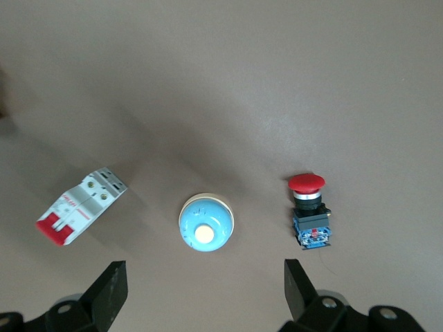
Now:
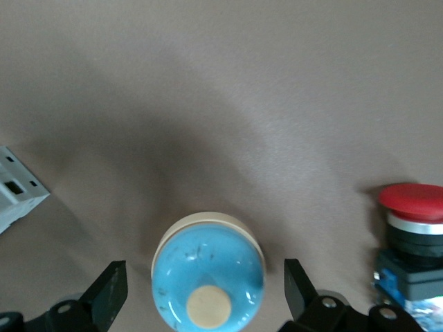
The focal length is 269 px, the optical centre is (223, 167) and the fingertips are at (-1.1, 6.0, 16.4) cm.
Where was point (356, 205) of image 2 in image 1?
[280, 186]
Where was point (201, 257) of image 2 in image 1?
[200, 214]
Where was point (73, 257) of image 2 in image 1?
[141, 217]
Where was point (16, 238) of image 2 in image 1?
[113, 210]
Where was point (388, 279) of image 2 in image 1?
[294, 222]
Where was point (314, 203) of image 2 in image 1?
[258, 185]
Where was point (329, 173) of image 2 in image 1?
[264, 170]
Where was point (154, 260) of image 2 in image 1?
[180, 216]
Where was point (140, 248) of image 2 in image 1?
[173, 210]
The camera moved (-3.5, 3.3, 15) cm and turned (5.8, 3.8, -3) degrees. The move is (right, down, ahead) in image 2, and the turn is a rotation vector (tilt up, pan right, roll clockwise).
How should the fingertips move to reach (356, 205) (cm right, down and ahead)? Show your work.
Same point in image 1: (280, 186)
Lens distortion: small
Corrected for the turn = (280, 186) rotated by (-5.8, -3.8, 3) degrees = (260, 216)
Disparity in x = 260 - 356 = -96 px
Pixels from centre = 260 - 223 = 37 px
Depth = (focal length * move right - pixels from centre * move ahead) / disparity = (269 * (-3.5) - 37 * 15) / (-96) = (-941.5 - 555) / (-96) = -1496.5 / (-96) = 15.6 cm
Right of the camera = (x - centre x) * depth / focal length = (356 - 223) * 15.6 / 269 = 7.7 cm
Down from the camera = (y - centre y) * depth / focal length = (205 - 167) * 15.6 / 269 = 2.2 cm
Offset = (right, down, depth) - fingertips = (7.7, 2.2, 15.6) - (-1.1, 6.0, 16.4) = (8.8, -3.8, -0.8) cm
Would closing now pinch that exact spot? no
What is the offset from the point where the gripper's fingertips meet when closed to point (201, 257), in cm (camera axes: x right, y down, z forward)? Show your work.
Same point in image 1: (200, 214)
Lens distortion: small
Corrected for the turn = (200, 214) rotated by (-5.8, -3.8, 3) degrees = (178, 241)
Disparity in x = 178 - 201 = -23 px
Pixels from centre = 178 - 223 = -45 px
Depth = (focal length * move right - pixels from centre * move ahead) / disparity = (269 * (-3.5) - (-45) * 15) / (-23) = (-941.5 - (-675)) / (-23) = -266.5 / (-23) = 11.6 cm
Right of the camera = (x - centre x) * depth / focal length = (201 - 223) * 11.6 / 269 = -0.9 cm
Down from the camera = (y - centre y) * depth / focal length = (257 - 167) * 11.6 / 269 = 3.9 cm
Offset = (right, down, depth) - fingertips = (-0.9, 3.9, 11.6) - (-1.1, 6.0, 16.4) = (0.2, -2.1, -4.8) cm
Would closing now pinch that exact spot? no
